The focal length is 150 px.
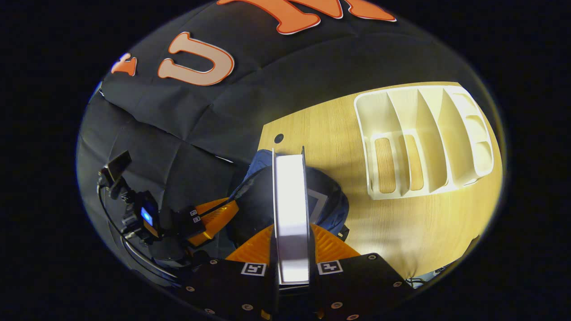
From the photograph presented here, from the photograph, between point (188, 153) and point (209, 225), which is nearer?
point (209, 225)

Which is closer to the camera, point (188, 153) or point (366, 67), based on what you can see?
point (366, 67)

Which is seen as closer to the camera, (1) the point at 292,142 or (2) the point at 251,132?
(1) the point at 292,142

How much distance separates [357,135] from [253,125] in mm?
543

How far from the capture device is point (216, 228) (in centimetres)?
21.1

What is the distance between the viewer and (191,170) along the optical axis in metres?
0.66

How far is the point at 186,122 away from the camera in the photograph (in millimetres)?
579

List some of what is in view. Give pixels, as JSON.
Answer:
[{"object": "white slotted bookshelf", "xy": [421, 141]}]

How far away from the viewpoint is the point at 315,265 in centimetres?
6.4

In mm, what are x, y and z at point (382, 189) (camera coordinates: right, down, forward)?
(269, 88, 326)

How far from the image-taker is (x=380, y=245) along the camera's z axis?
0.26 m

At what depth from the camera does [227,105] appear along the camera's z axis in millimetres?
576

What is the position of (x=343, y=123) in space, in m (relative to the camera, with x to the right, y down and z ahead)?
(0.215, -0.157, 0.486)

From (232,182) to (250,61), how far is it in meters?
0.76

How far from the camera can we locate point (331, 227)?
1.165 ft

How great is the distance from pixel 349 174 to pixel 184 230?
447mm

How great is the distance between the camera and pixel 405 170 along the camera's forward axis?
29.2 cm

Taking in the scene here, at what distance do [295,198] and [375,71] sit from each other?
511 millimetres
